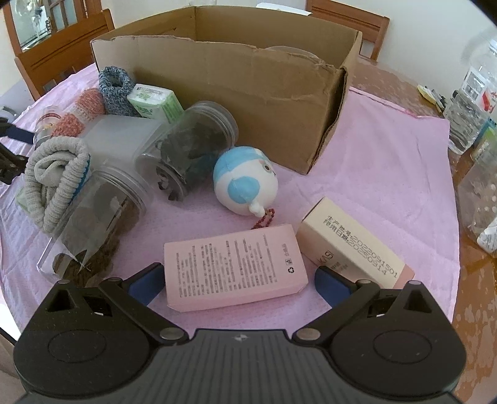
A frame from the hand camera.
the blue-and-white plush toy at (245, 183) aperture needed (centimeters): 4.4
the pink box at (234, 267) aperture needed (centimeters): 4.2
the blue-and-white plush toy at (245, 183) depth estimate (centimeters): 14.3
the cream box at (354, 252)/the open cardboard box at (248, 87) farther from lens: open cardboard box
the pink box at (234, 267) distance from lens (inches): 5.0
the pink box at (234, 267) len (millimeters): 79
